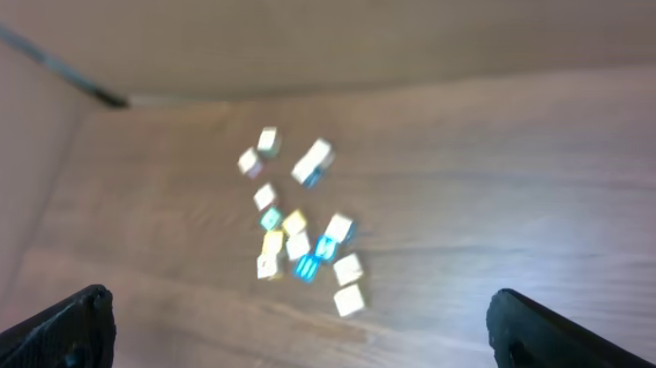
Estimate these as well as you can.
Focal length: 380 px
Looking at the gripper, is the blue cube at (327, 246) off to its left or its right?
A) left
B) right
B)
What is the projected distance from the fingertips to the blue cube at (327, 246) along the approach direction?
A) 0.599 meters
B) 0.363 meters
B)
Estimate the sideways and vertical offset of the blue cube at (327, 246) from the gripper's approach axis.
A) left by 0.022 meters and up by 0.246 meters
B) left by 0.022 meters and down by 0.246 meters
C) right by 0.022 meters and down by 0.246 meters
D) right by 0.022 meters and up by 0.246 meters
C)
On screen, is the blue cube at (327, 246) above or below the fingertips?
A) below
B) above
B)
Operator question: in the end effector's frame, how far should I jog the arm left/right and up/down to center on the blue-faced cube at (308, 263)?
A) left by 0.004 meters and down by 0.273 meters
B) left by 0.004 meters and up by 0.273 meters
A)
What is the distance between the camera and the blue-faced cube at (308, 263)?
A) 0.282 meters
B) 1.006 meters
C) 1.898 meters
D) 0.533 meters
D)
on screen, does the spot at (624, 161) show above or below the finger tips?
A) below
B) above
B)
